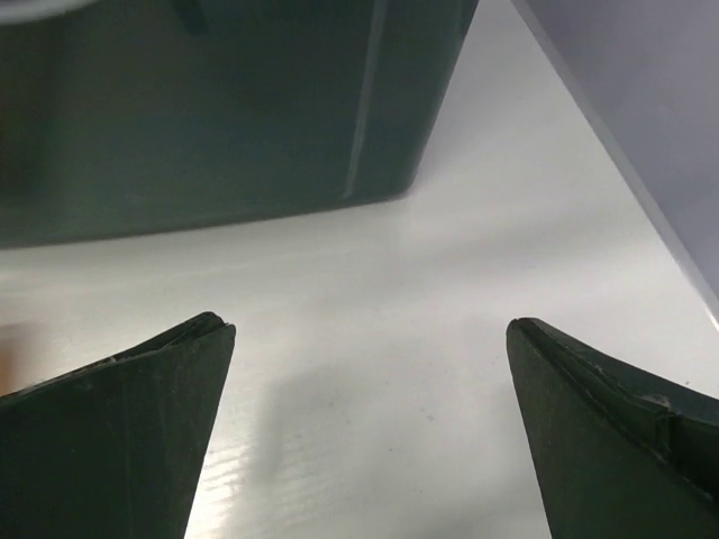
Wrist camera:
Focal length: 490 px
Guess how far the spot at pixel (220, 99) is from the lens. No need to be exact. Tell me briefly.
About 16cm.

Tell me if the spot at pixel (504, 282) is farther away than the spot at pixel (221, 500).
yes

Which one's nearer, the spot at pixel (586, 276) or the spot at pixel (322, 439)? Tell me briefly.
The spot at pixel (322, 439), I think.

